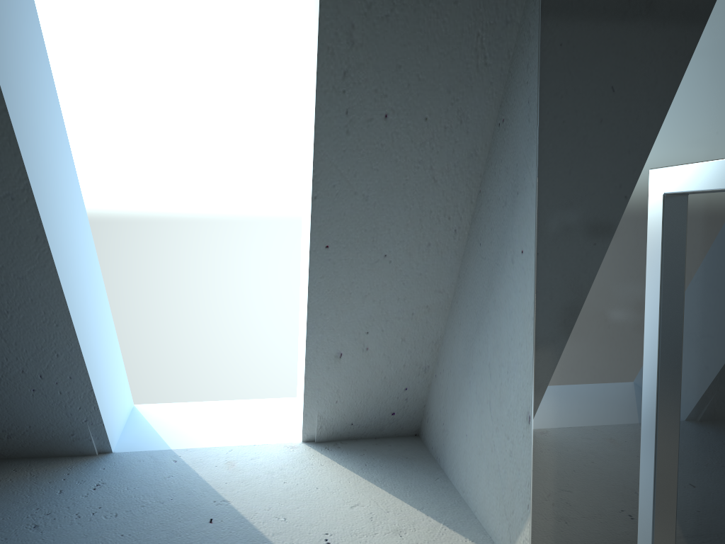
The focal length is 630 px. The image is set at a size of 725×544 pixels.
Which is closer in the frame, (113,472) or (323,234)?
(323,234)

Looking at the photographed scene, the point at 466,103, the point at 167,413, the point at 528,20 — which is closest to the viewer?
the point at 528,20

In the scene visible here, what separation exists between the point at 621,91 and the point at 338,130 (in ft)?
2.24

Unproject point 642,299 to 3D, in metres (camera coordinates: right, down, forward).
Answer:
(0.42, 0.04, 0.94)

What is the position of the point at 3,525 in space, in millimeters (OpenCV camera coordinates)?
(-959, 677, 1679)

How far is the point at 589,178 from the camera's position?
3.56 ft

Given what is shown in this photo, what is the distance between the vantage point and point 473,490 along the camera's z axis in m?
1.74

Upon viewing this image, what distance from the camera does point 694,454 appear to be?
2.71ft

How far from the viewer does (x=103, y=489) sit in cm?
190

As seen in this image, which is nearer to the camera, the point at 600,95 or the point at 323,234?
the point at 600,95

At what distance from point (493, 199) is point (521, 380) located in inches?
17.5

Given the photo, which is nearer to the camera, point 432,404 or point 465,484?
point 465,484

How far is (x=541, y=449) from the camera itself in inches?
51.0

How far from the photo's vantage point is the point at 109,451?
2201 millimetres

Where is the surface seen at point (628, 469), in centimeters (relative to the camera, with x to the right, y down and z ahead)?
(42, 31, 98)

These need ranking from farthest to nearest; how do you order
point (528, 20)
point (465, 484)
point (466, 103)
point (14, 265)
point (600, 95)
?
1. point (465, 484)
2. point (14, 265)
3. point (466, 103)
4. point (528, 20)
5. point (600, 95)

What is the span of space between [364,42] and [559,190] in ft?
1.73

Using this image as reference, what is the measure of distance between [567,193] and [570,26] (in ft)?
0.99

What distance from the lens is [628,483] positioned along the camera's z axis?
982mm

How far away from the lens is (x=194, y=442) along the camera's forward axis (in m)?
2.29

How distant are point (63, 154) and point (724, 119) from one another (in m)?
1.59

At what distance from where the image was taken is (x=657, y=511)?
2.32 feet

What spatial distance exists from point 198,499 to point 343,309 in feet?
2.28
